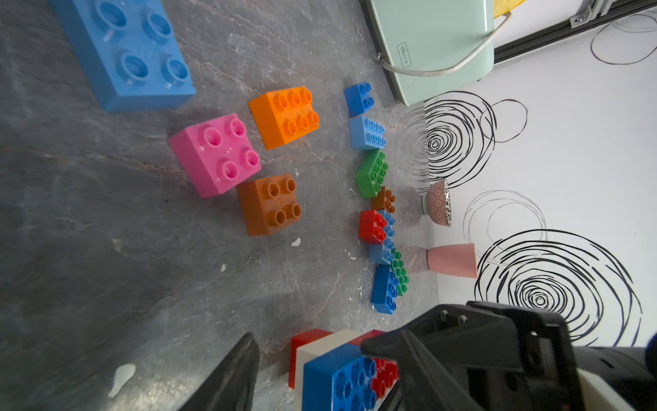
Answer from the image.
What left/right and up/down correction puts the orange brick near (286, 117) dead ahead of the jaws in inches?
1.1 inches left and 2.7 inches up.

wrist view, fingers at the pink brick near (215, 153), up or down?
Up.

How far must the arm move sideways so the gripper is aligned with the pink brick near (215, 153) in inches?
2.1 inches left.

